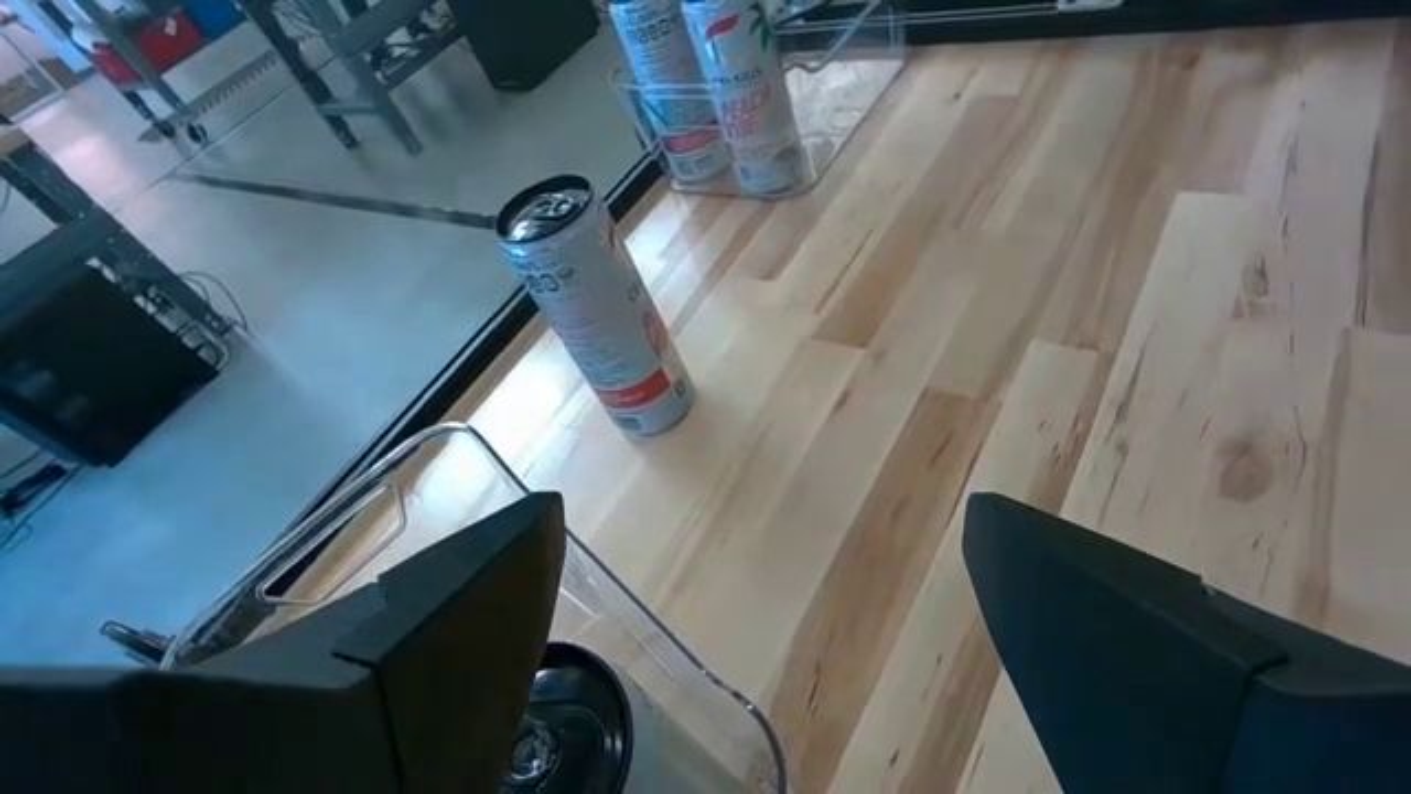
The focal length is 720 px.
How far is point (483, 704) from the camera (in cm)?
7.8
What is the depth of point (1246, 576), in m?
0.29
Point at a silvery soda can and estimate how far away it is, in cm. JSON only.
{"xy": [565, 252], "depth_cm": 35.0}
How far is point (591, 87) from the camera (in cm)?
329.9
